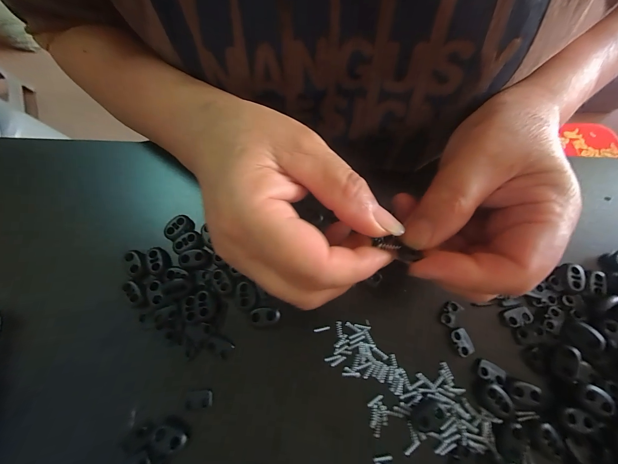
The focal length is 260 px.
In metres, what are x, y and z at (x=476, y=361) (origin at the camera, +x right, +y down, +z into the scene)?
(0.115, 0.088, 0.180)

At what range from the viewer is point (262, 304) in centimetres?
19.0

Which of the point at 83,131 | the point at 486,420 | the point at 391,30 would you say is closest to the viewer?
the point at 391,30

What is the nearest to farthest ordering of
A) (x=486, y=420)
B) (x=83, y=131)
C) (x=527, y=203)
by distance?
(x=527, y=203) < (x=486, y=420) < (x=83, y=131)

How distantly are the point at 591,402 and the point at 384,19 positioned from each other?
0.825ft

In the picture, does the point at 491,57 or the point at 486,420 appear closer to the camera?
the point at 491,57

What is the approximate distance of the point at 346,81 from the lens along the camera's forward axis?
0.166 metres

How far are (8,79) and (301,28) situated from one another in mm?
1546

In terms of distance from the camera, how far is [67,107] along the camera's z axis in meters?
1.232

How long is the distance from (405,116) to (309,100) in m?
0.064

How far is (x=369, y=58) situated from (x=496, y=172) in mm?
95

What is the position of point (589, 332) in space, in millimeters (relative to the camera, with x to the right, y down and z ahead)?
(186, 67, 174)

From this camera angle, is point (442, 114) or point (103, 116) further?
point (103, 116)

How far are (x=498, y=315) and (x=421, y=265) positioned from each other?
0.398 feet

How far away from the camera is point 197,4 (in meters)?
0.132

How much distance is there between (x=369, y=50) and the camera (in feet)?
0.489

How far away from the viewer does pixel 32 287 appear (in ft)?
0.948

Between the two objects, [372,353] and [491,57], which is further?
[372,353]

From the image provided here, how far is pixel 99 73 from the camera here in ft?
0.618

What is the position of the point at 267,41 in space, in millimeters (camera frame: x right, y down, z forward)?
(-23, -105, 145)

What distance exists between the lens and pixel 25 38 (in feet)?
3.592

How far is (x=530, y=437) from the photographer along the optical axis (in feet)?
0.531

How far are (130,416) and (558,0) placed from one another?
33.9 cm
